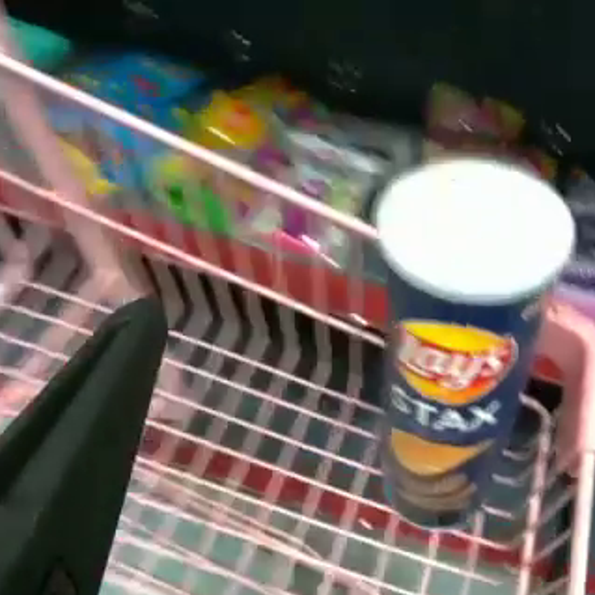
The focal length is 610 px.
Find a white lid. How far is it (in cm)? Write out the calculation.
Location: (470, 217)
Opposite edges: (379, 231), (573, 231)
Size in pixels = 573 - 379 = 194 px
True size ~ 7.3 cm
Depth = focal length * true size / size in pixels = 610 * 7.3 / 194 = 23.0 cm
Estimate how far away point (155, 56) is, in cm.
76.4
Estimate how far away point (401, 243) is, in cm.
22.8
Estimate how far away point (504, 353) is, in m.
0.24
